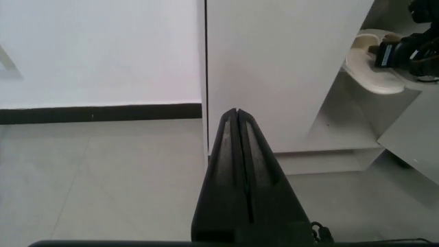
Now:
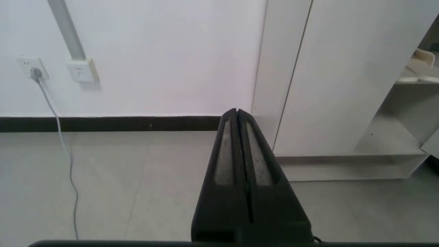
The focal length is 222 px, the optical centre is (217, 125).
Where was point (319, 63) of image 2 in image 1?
[229, 49]
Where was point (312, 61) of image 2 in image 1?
[219, 47]
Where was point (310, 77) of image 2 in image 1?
[223, 66]
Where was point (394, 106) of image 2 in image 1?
[358, 92]
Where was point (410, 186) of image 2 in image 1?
[370, 180]
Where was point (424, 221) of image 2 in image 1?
[377, 219]
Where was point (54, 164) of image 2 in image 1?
out of view
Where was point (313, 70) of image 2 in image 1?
[225, 58]
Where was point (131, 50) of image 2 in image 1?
[40, 31]
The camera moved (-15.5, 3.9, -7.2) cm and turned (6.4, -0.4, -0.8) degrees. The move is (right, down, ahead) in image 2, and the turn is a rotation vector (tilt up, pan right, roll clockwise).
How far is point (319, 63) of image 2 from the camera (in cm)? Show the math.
In image 1: (229, 49)
Lens distortion: small
With the camera's turn undone = (229, 49) rotated by (-6.4, 0.4, 0.8) degrees = (231, 76)
Parallax in x = 231 - 319 = -88 px
Pixels from centre = 231 - 217 = 14 px
Depth = (focal length × move right - pixels from centre × move ahead) / parallax = (222 × (-15.5) - 14 × (-7.2)) / (-88) = (-3441 - (-100.8)) / (-88) = -3340.2 / (-88) = 38.0 cm
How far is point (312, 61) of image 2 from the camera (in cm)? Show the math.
In image 1: (219, 47)
Lens distortion: small
With the camera's turn undone = (219, 47) rotated by (-6.4, 0.4, 0.8) degrees = (221, 74)
Parallax in x = 221 - 312 = -91 px
Pixels from centre = 221 - 217 = 4 px
Depth = (focal length × move right - pixels from centre × move ahead) / parallax = (222 × (-15.5) - 4 × (-7.2)) / (-91) = (-3441 - (-28.8)) / (-91) = -3412.2 / (-91) = 37.5 cm
